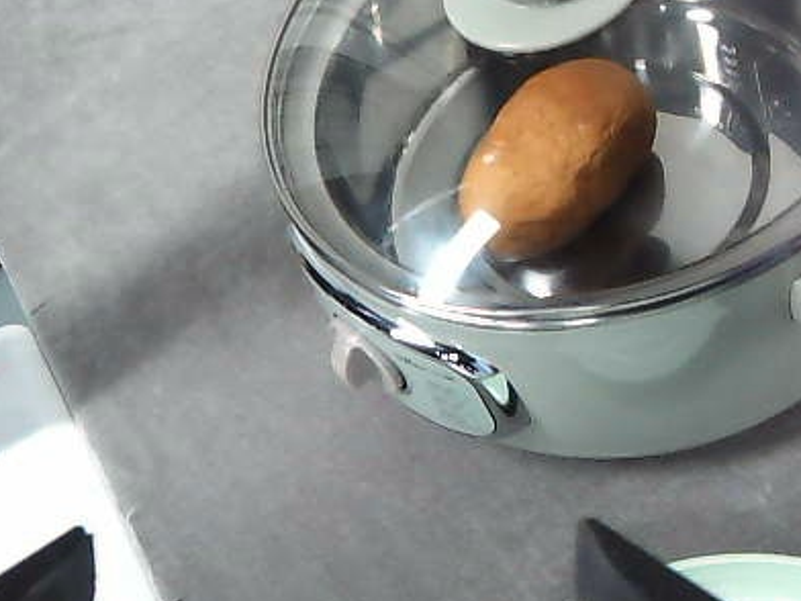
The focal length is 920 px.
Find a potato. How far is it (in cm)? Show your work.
Pixel: (564, 146)
Edges: (495, 216), (634, 77)
Span in the image = sqrt((634 - 495)^2 + (216 - 77)^2) = 197 px
Actual span ≈ 7.8 cm
Distance from the camera = focal length * actual span / span in the image = 920 * 7.8 / 197 = 36.4 cm
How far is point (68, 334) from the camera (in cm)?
55.1
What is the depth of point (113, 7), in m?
0.685
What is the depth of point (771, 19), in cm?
37.2
